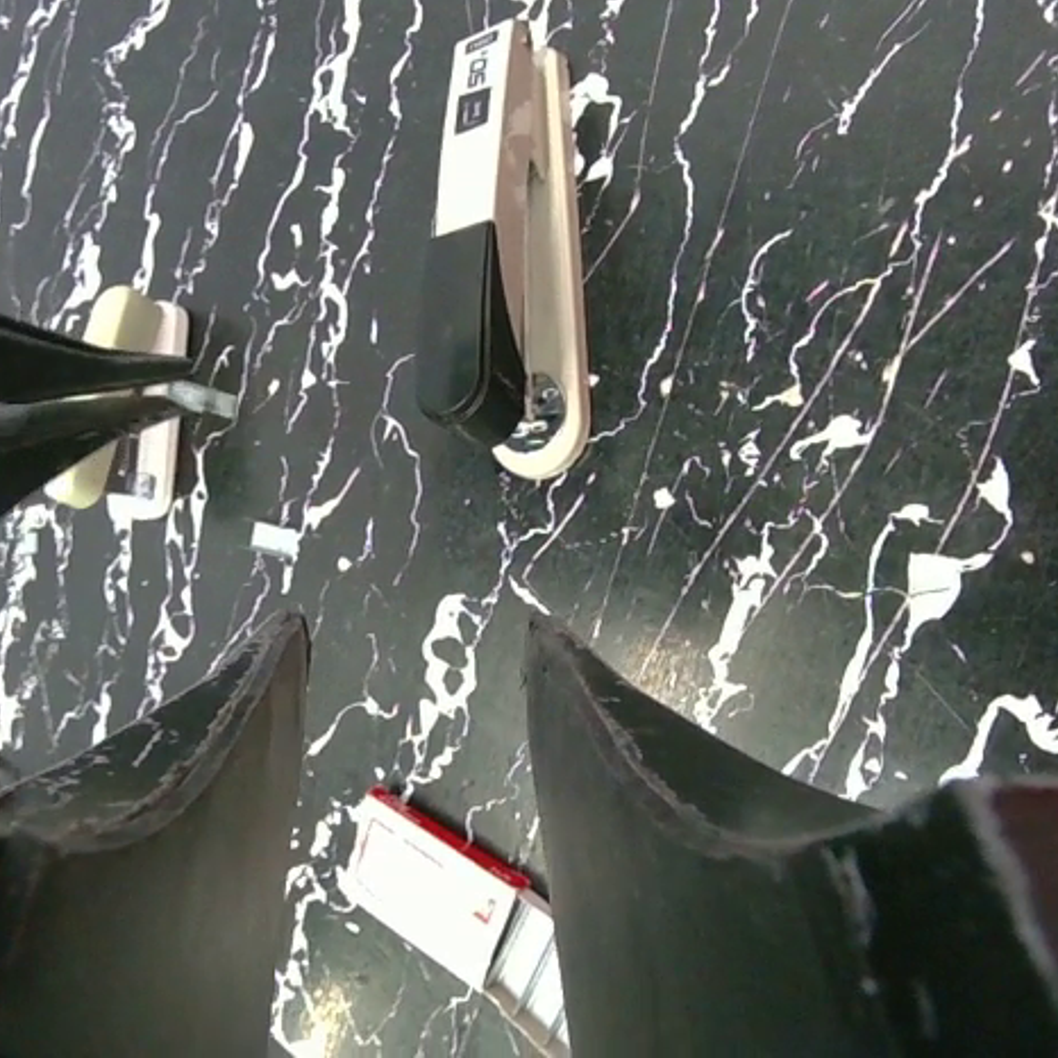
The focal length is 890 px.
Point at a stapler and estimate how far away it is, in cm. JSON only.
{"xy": [502, 375], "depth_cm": 26.5}
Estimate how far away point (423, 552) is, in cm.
34.0
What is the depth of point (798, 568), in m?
0.258
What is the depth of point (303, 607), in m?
0.375
